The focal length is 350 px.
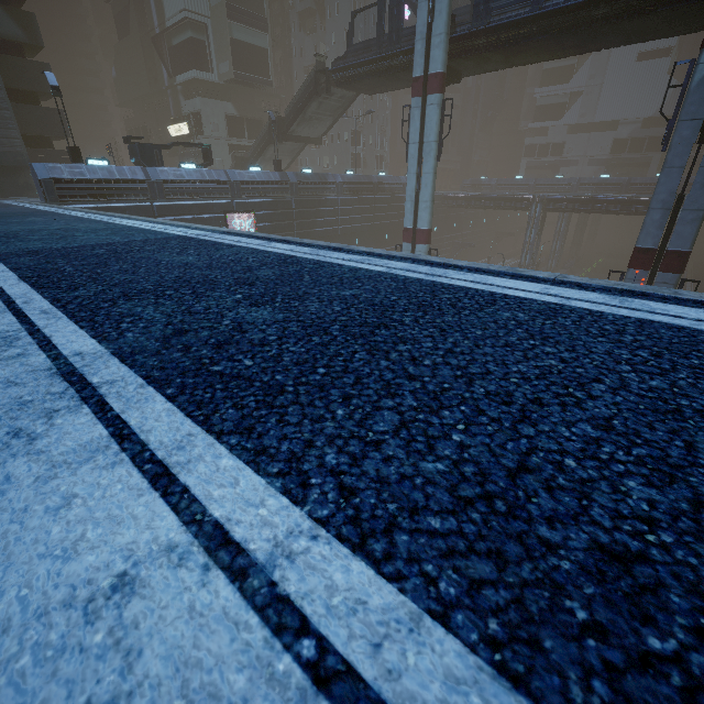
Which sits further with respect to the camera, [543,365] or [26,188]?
[26,188]

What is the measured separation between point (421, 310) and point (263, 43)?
55.1m

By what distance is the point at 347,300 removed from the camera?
2963 mm

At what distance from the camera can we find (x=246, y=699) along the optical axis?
66 centimetres

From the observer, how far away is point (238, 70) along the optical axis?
41.0 m

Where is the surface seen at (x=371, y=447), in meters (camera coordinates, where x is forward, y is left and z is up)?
(1.31, -0.07, -0.35)

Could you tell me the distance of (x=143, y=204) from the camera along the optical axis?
23000 mm

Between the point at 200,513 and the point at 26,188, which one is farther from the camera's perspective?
the point at 26,188

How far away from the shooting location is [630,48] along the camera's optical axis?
6109 centimetres

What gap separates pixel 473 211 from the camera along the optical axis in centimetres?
5938

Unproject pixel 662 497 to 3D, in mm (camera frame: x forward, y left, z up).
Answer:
(1095, -966, -453)

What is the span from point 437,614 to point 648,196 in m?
49.0

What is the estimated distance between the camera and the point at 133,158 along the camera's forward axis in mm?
25078

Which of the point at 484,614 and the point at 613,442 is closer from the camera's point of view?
the point at 484,614

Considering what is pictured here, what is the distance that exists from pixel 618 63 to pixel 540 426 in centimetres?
9267

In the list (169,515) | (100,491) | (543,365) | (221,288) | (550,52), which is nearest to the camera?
(169,515)

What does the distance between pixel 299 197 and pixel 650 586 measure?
116ft

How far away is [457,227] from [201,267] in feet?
194

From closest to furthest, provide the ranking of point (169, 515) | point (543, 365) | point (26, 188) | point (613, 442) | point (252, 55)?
1. point (169, 515)
2. point (613, 442)
3. point (543, 365)
4. point (26, 188)
5. point (252, 55)

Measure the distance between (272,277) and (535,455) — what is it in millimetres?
3086

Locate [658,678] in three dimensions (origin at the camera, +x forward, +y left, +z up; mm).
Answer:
(693, -603, -642)

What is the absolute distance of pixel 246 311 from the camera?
2701mm

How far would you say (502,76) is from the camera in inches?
2830
